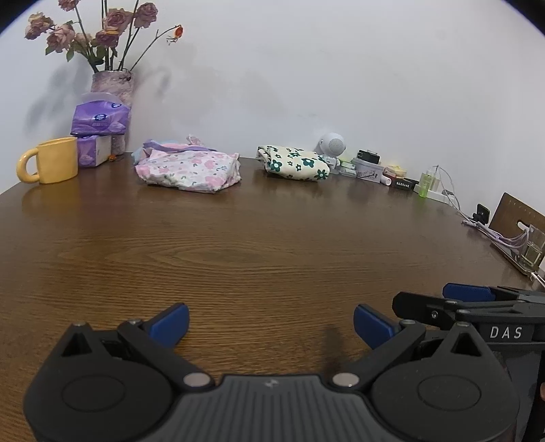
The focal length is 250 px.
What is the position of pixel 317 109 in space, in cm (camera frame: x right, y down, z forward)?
(14.5, -44.3, 72.7)

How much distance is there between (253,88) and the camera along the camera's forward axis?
0.655 m

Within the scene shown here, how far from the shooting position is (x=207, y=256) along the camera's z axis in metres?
0.232

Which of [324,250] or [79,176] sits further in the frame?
[79,176]

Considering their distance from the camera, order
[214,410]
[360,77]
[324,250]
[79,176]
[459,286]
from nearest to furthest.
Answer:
1. [214,410]
2. [459,286]
3. [324,250]
4. [79,176]
5. [360,77]

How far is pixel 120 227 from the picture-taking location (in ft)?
0.821

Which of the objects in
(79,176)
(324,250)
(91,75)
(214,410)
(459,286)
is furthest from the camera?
(91,75)

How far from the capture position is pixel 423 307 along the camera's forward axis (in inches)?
5.54

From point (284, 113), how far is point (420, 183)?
0.593 meters

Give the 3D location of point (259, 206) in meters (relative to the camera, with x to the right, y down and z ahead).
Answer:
(-0.020, -0.060, 0.375)

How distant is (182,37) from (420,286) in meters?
0.829

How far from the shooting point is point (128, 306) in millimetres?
153

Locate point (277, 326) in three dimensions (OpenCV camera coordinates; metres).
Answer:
(0.004, 0.055, 0.167)

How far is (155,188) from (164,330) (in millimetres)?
329

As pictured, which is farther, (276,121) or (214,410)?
(276,121)

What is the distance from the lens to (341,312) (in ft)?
0.628

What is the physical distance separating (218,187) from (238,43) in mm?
540

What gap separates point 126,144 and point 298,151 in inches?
20.49

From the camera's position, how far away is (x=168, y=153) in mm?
429

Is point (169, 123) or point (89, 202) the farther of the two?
point (169, 123)

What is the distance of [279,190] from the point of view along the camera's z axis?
18.55 inches

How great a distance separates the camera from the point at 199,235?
265 millimetres

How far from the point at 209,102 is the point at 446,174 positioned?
3.078ft
